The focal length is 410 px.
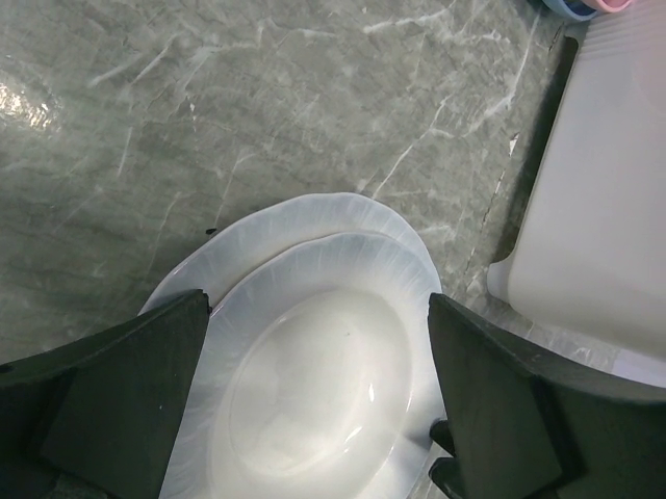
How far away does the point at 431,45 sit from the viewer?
271mm

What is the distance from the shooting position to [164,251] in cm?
18.0

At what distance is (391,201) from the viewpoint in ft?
0.889

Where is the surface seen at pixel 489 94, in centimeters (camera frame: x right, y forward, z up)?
(12.7, 32.5, 12.7)

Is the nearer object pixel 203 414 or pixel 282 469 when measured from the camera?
pixel 203 414

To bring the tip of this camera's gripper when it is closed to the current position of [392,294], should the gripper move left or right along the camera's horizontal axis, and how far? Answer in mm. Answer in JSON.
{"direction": "right", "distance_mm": 40}

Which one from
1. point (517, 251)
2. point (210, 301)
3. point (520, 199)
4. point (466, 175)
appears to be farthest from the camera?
point (520, 199)

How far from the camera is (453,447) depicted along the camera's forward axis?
237mm

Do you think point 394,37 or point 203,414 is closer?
point 203,414

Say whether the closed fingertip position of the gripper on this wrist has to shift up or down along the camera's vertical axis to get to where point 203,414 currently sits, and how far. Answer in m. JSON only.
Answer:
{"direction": "down", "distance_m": 0.051}

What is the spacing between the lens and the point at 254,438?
8.14 inches

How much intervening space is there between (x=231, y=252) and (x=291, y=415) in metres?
0.109

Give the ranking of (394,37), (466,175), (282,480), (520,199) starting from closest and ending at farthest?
(282,480) < (394,37) < (466,175) < (520,199)

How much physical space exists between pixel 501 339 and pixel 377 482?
187 mm

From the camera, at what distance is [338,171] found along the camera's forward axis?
237 millimetres

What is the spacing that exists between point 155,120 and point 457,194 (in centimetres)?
23.0

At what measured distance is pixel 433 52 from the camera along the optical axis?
0.898 feet

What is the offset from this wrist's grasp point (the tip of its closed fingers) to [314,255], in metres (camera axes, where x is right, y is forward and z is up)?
(-0.002, 0.036, 0.016)

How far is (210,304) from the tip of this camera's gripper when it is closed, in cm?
4.2

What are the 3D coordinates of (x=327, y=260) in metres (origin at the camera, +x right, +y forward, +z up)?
(-0.002, 0.191, -0.004)

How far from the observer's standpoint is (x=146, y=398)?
10.3cm

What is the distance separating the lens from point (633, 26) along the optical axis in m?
0.342

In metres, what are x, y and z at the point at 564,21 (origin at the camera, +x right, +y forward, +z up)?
(0.224, 0.388, 0.223)

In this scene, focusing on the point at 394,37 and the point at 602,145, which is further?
the point at 602,145

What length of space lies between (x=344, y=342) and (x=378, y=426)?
61 mm

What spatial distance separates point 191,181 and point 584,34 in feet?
1.321

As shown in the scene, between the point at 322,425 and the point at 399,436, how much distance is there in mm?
50
